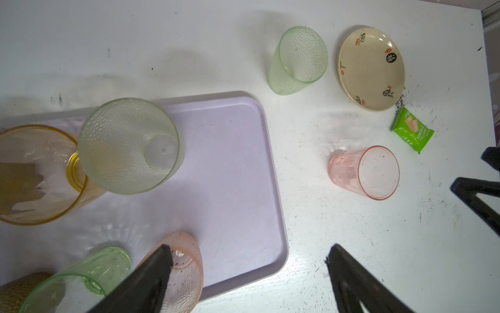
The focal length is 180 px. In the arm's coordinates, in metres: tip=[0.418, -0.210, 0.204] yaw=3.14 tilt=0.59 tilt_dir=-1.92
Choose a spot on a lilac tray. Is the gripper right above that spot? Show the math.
Lilac tray: pixel (217, 201)
Going straight down, the gripper lands at: (220, 198)
Offset right in the image ≈ -0.004 m
Offset up in the image ≈ -0.005 m
Image right, in the arm's axes = (cos(yaw), sin(yaw)) = (cos(3.14), sin(3.14)) = (-1.000, 0.002)
Image up, in the arm's axes = (-sin(yaw), cos(yaw)) = (-0.002, -1.000)
Move = offset right × image right + offset up × image up = -0.004 × (-1.000, 0.002) + (-0.005) × (-0.002, -1.000) = (0.004, 0.005) m
Target = tip + move = (0.418, -0.210) + (0.004, 0.005) = (0.422, -0.205) m
Distance to move = √(0.004² + 0.005²) = 0.006 m
Lined up (within 0.02 m)? 0.006 < 0.02, so yes
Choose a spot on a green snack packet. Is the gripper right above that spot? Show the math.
Green snack packet: pixel (412, 131)
Going straight down, the gripper lands at: (220, 198)
Offset right in the image ≈ 0.371 m
Offset up in the image ≈ 0.110 m
Image right, in the arm's axes = (cos(yaw), sin(yaw)) = (cos(3.14), sin(3.14)) = (-1.000, 0.002)
Image up, in the arm's axes = (-sin(yaw), cos(yaw)) = (-0.002, -1.000)
Move = offset right × image right + offset up × image up = 0.371 × (-1.000, 0.002) + 0.110 × (-0.002, -1.000) = (-0.371, -0.109) m
Target = tip + move = (0.418, -0.210) + (-0.371, -0.109) = (0.047, -0.319) m
Distance to move = √((-0.371)² + (-0.109)²) = 0.387 m
Lined up (within 0.02 m)? 0.387 ≥ 0.02, so no
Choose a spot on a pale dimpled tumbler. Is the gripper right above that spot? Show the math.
Pale dimpled tumbler: pixel (355, 171)
Going straight down, the gripper lands at: (220, 198)
Offset right in the image ≈ 0.184 m
Offset up in the image ≈ 0.038 m
Image right, in the arm's axes = (cos(yaw), sin(yaw)) = (cos(3.14), sin(3.14)) = (-1.000, 0.002)
Image up, in the arm's axes = (-sin(yaw), cos(yaw)) = (-0.002, -1.000)
Move = offset right × image right + offset up × image up = 0.184 × (-1.000, 0.002) + 0.038 × (-0.002, -1.000) = (-0.184, -0.038) m
Target = tip + move = (0.418, -0.210) + (-0.184, -0.038) = (0.234, -0.248) m
Distance to move = √((-0.184)² + (-0.038)²) = 0.188 m
Lined up (within 0.02 m)? 0.188 ≥ 0.02, so no
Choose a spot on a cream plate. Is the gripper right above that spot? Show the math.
Cream plate: pixel (370, 66)
Going straight down, the gripper lands at: (220, 198)
Offset right in the image ≈ 0.294 m
Offset up in the image ≈ 0.230 m
Image right, in the arm's axes = (cos(yaw), sin(yaw)) = (cos(3.14), sin(3.14)) = (-1.000, 0.002)
Image up, in the arm's axes = (-sin(yaw), cos(yaw)) = (-0.002, -1.000)
Move = offset right × image right + offset up × image up = 0.294 × (-1.000, 0.002) + 0.230 × (-0.002, -1.000) = (-0.294, -0.229) m
Target = tip + move = (0.418, -0.210) + (-0.294, -0.229) = (0.124, -0.439) m
Distance to move = √((-0.294)² + (-0.229)²) = 0.373 m
Lined up (within 0.02 m)? 0.373 ≥ 0.02, so no
